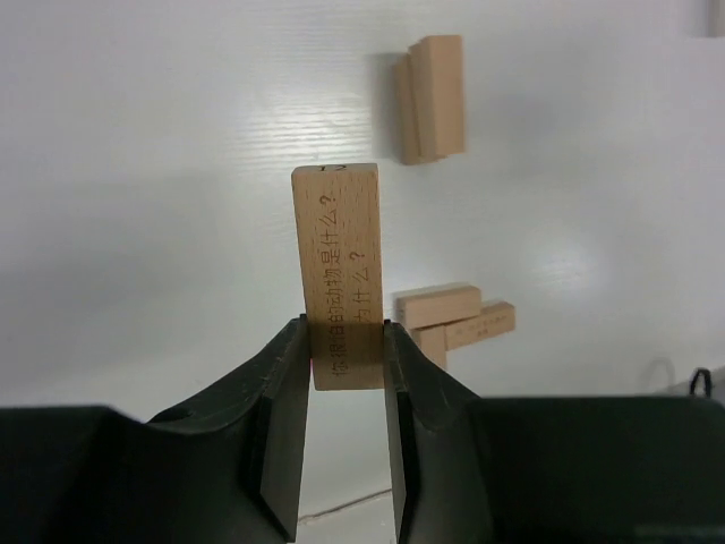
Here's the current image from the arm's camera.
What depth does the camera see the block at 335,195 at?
The camera is 12 centimetres from the block at 335,195.
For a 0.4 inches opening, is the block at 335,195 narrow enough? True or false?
false
